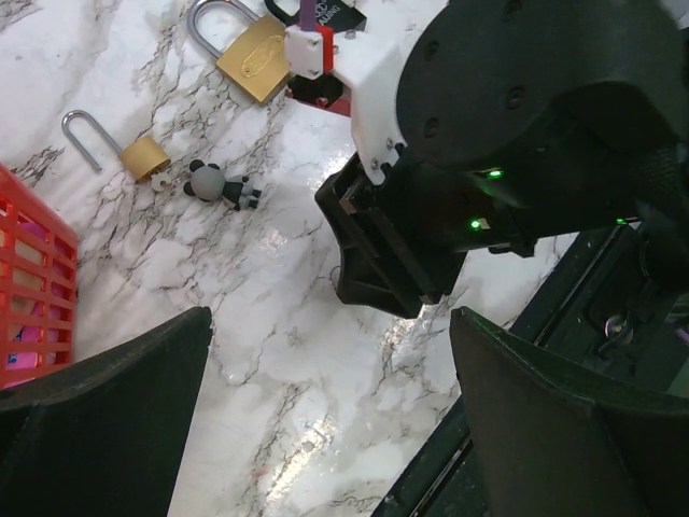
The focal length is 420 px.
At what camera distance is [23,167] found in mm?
320

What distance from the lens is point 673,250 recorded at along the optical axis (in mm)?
382

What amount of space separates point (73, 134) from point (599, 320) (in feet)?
1.59

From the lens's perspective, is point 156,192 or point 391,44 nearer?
point 391,44

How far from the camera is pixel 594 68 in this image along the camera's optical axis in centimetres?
10.2

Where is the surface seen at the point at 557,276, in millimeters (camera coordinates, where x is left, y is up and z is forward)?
(-200, -12, 399)

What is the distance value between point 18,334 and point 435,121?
0.23 meters

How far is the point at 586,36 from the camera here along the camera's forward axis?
4.07 inches

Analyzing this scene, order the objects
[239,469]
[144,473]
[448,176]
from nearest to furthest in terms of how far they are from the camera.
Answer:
1. [144,473]
2. [448,176]
3. [239,469]

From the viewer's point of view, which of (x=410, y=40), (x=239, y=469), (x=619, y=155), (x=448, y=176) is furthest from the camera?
(x=410, y=40)

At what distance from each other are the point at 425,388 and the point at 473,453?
0.234ft

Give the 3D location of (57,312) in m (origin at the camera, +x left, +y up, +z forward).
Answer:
(0.197, -0.033, 0.284)

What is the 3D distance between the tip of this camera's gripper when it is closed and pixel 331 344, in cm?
20.5

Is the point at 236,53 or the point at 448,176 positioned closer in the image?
the point at 448,176

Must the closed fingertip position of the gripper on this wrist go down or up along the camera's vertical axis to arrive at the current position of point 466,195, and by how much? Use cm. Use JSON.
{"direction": "up", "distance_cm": 5.1}

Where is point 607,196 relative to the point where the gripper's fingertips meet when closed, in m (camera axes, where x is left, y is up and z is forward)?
(-0.105, 0.044, 0.009)

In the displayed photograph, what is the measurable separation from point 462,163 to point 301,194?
248 mm

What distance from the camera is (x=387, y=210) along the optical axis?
0.21m

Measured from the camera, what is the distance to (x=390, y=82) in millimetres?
205

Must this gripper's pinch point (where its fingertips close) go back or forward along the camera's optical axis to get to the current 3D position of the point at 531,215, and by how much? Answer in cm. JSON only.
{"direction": "forward", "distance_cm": 3.6}

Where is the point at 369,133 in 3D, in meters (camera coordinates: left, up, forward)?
(-0.011, 0.062, 0.201)

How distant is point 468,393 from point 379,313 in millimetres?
233

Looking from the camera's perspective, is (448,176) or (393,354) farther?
(393,354)

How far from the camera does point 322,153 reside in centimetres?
36.9

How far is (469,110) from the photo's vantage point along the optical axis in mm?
124

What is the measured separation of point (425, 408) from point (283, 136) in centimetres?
26.3

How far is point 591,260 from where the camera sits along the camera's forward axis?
16.10 inches
